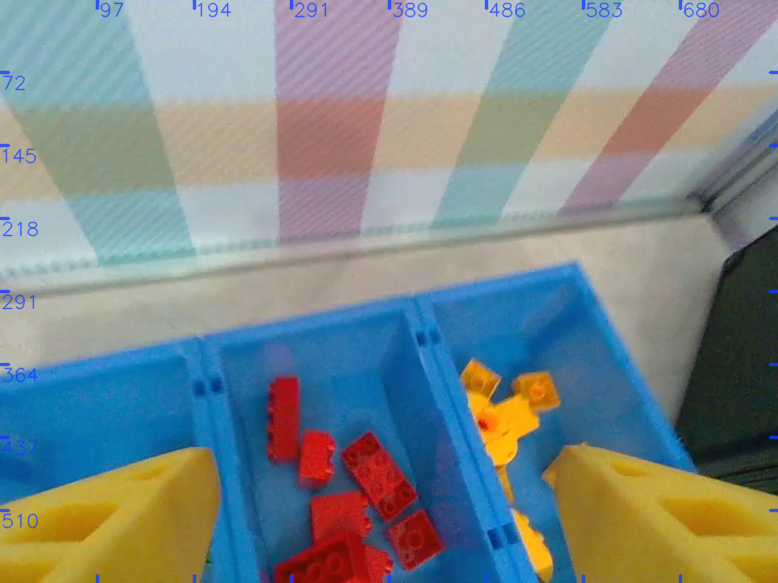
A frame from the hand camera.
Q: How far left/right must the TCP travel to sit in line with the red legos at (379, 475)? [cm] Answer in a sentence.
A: I'd say 0.2 cm to the left.
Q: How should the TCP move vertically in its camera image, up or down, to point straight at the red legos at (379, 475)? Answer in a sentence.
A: I'd say down.
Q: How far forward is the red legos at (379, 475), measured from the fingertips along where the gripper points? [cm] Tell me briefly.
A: About 20.9 cm, forward only.
